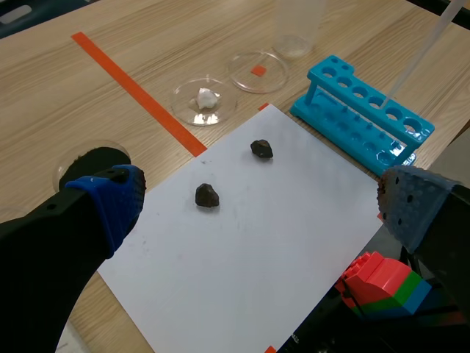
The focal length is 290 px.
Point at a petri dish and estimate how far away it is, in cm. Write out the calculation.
Pixel: (255, 71)
Opposite edges: (229, 72), (287, 72)
Span in the image = 287 - 229 = 58 px
Physical span ~ 9.0 cm
Depth = focal length * physical span / span in the image = 290 * 9.0 / 58 = 45.0 cm
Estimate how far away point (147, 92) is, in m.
0.413
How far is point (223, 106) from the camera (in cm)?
40.5
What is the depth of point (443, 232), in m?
0.081
